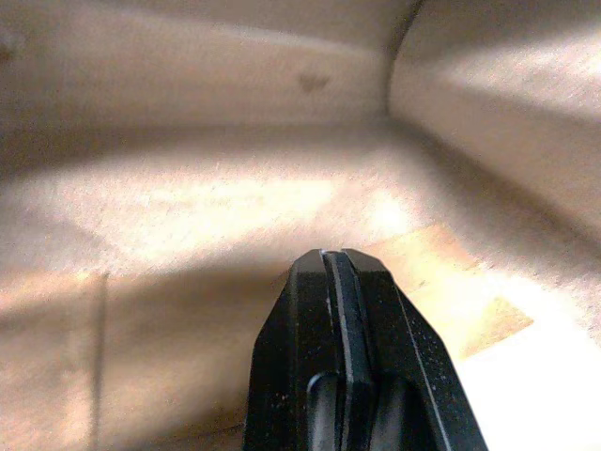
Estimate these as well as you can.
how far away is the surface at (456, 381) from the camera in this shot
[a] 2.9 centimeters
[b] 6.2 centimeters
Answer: [b]
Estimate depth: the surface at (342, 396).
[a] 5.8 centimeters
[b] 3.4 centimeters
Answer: [a]
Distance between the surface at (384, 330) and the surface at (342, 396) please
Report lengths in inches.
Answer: 0.6 inches
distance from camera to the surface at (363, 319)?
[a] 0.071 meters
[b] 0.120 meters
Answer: [a]
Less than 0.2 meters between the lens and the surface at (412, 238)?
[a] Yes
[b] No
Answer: [a]
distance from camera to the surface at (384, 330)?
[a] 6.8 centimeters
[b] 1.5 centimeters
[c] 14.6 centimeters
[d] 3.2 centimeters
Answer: [a]
